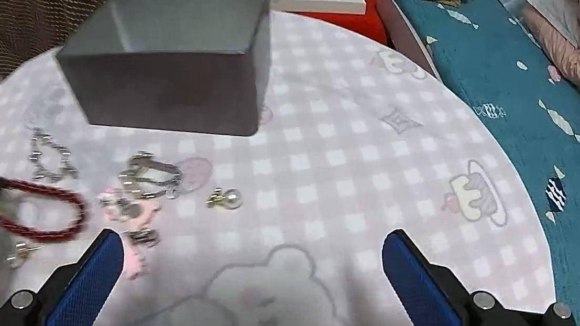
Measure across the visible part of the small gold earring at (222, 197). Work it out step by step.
Actual size ≈ 2.1 cm
Endpoints: (208, 196), (242, 200)
Size in pixels = √((242 - 208)² + (200 - 196)²) = 34 px
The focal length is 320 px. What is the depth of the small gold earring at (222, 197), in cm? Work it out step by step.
Depth = focal length · actual size / size in pixels = 320 · 2.1 / 34 = 19.8 cm
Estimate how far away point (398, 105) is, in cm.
23.3
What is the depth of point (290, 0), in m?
1.019
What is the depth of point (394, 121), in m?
0.223
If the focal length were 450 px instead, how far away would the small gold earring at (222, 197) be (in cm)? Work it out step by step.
Depth = focal length · actual size / size in pixels = 450 · 2.1 / 34 = 27.8 cm
